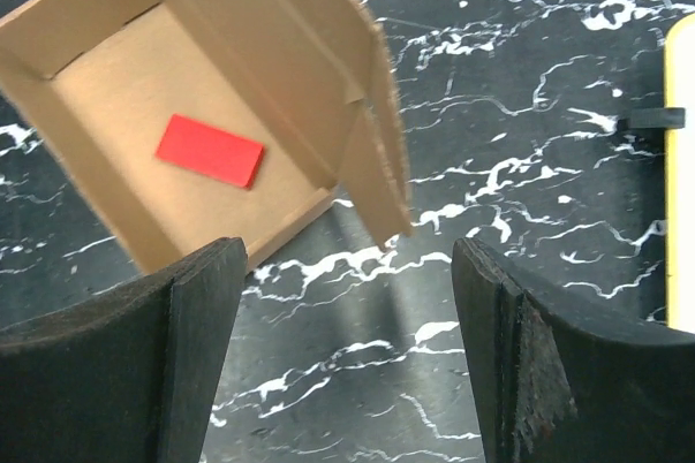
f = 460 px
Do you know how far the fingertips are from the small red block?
approx. 15.7 cm
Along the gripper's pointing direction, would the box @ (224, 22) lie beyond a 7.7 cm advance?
yes
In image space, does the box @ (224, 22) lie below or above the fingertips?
above
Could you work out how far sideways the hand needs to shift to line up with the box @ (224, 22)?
left 6.1 cm
